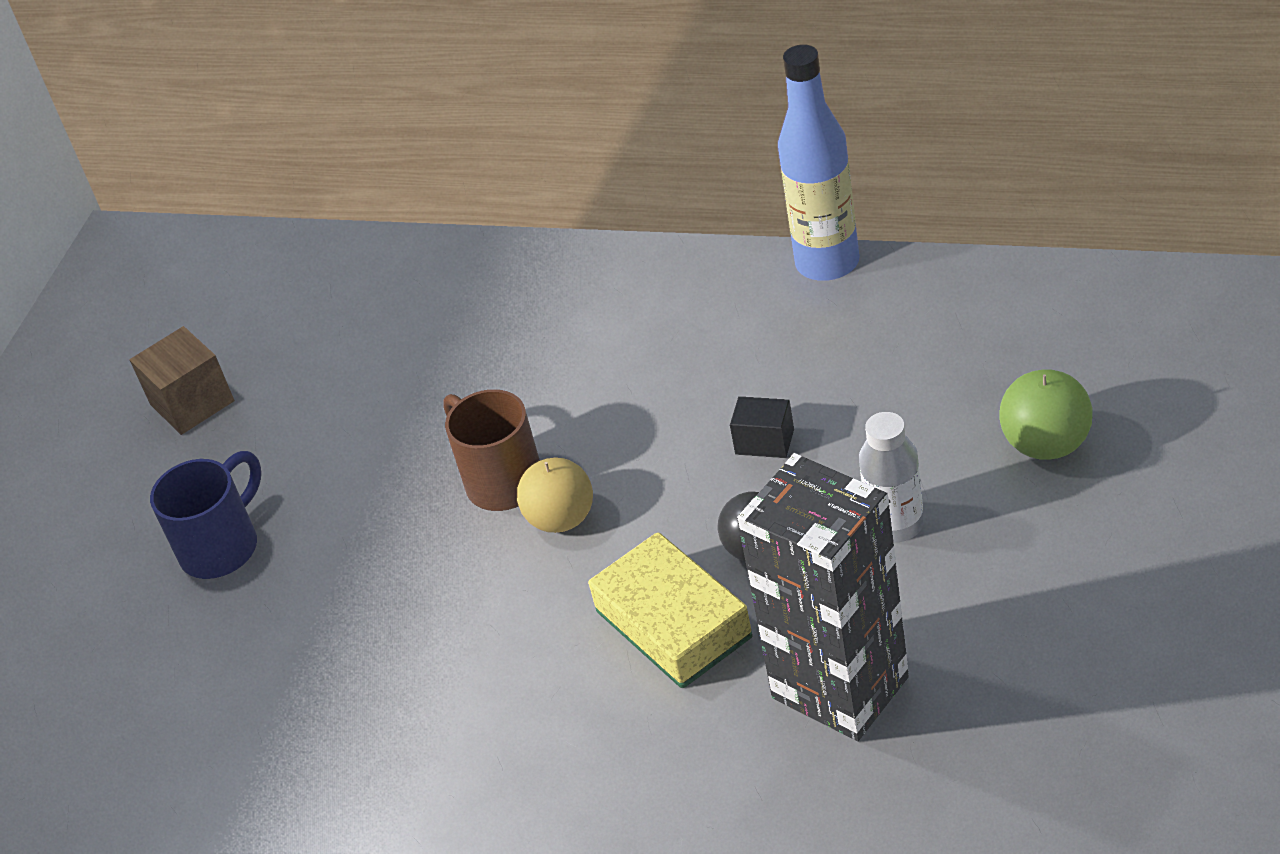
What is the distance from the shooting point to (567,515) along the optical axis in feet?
5.661

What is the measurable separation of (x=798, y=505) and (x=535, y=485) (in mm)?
334

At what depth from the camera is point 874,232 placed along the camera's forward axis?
3.311 m

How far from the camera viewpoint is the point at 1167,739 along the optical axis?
1521 millimetres

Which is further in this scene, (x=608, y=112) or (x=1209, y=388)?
(x=608, y=112)

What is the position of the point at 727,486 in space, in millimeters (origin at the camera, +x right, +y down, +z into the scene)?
(74, 50, 1766)

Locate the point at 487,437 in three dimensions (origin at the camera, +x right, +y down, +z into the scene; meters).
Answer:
(-0.132, 0.009, 1.816)

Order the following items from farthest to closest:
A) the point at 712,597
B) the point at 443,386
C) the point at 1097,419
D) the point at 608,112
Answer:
the point at 608,112 → the point at 443,386 → the point at 1097,419 → the point at 712,597

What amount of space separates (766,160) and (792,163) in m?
1.659

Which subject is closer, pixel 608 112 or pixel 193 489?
pixel 193 489

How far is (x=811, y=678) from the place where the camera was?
1.543 metres

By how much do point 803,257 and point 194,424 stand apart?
578 millimetres

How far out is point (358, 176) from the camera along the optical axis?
11.917 ft

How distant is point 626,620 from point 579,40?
233.6cm

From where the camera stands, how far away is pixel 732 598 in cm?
162.9

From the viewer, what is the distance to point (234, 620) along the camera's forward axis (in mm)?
1750

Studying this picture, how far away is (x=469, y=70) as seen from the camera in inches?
149.65
